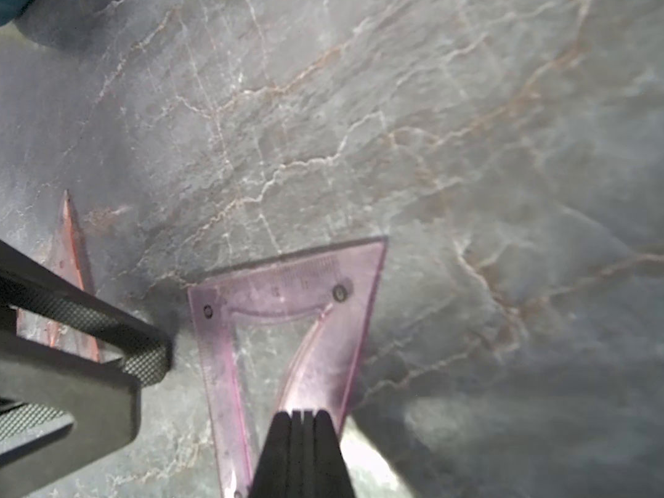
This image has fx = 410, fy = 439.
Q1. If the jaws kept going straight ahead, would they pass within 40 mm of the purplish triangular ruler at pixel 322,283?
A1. yes

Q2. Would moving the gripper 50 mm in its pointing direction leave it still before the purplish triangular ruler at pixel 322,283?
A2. no

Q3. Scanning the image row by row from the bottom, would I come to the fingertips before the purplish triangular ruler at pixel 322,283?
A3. yes

